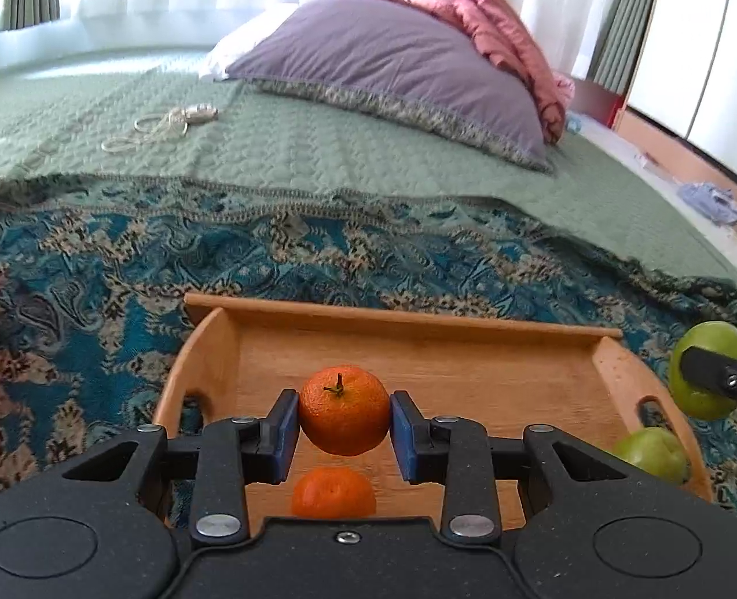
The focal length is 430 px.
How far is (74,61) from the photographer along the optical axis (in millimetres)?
1009

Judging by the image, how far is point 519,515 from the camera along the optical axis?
216mm

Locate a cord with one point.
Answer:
(159, 125)

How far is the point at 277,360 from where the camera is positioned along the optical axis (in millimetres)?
282

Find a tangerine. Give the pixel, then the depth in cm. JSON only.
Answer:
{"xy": [344, 403], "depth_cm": 13.2}

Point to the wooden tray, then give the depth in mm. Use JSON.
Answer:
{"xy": [408, 325], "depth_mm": 317}

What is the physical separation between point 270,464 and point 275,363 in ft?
0.620

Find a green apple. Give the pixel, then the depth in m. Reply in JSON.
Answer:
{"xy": [654, 452], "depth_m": 0.216}

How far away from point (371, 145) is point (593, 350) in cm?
48.7

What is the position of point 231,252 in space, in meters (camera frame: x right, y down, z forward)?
(-0.118, -0.041, 0.361)

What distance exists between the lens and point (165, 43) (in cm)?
122.5

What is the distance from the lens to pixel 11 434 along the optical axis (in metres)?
0.189

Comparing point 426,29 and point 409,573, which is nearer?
point 409,573

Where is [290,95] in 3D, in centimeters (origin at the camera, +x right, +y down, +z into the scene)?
(-15.7, -42.4, 81.6)

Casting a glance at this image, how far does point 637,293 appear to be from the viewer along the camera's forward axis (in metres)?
0.478

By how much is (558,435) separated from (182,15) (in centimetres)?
164.5

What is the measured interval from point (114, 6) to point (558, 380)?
169.7 centimetres

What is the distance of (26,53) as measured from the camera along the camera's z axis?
104.6cm

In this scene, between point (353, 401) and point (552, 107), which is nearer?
point (353, 401)

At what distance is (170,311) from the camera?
29.5 centimetres

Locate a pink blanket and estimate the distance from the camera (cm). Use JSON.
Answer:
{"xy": [495, 18], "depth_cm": 86.5}

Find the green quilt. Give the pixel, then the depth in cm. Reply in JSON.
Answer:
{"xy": [292, 134], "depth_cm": 64.5}

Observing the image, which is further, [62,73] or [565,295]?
[62,73]
